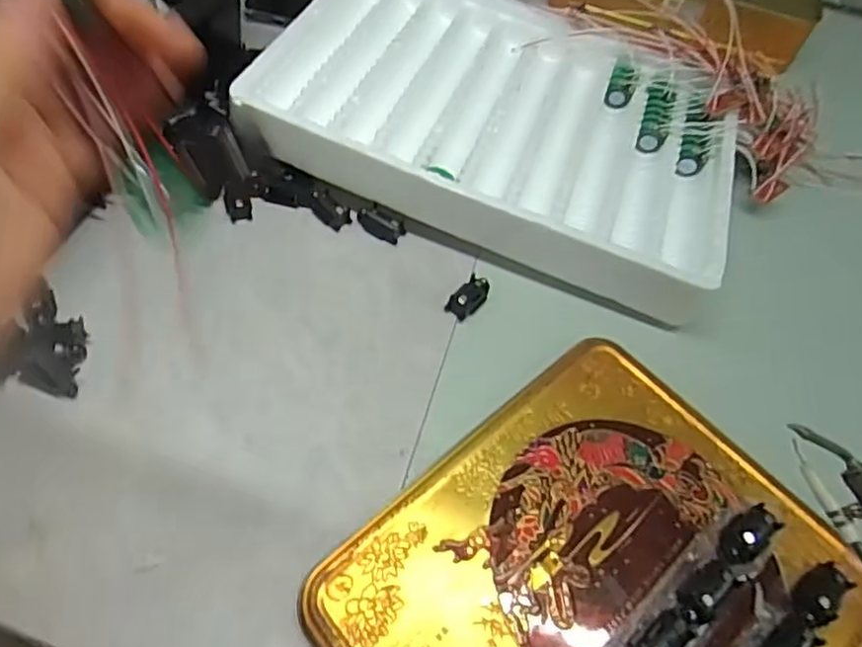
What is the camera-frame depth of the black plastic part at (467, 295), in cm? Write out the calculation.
Opposite edges: (487, 279), (452, 314)
Actual span across the view ≈ 3.2 cm
Span in pixels = √((487 - 452)² + (314 - 279)²) = 49 px
Focal length ≈ 650 px
Depth = focal length × actual span / span in pixels = 650 × 3.2 / 49 = 42.4 cm
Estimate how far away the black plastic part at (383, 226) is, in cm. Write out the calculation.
Opposite edges: (357, 211), (404, 234)
Actual span across the view ≈ 3.6 cm
Span in pixels = √((404 - 357)² + (234 - 211)²) = 52 px
Depth = focal length × actual span / span in pixels = 650 × 3.6 / 52 = 45.0 cm
